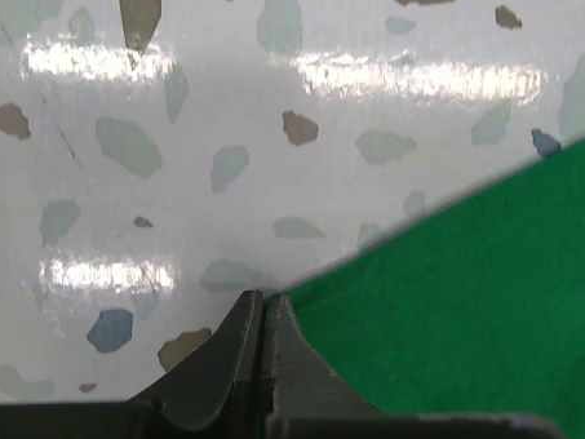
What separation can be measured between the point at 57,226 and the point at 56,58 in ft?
0.151

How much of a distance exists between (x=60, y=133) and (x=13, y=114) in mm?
13

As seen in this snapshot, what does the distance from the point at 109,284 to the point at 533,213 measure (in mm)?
127

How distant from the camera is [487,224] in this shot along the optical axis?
0.149 meters

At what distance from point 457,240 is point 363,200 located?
31 mm

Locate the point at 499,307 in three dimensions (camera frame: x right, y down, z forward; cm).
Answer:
(6.3, 2.7, 15.2)

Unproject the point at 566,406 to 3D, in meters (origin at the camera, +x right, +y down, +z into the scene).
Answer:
(0.087, 0.059, 0.158)

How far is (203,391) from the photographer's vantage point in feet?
0.257

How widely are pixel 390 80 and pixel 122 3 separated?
0.246ft

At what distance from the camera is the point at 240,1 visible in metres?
0.134

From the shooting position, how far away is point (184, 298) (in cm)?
15.0

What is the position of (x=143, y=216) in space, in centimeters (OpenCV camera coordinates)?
(-4.2, -0.1, 14.4)

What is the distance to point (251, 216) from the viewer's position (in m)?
0.146

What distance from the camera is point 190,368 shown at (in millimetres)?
89

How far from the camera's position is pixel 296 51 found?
0.137 m

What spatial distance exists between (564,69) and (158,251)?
0.129 m

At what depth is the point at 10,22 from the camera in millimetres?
131

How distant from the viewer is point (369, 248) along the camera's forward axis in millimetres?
151
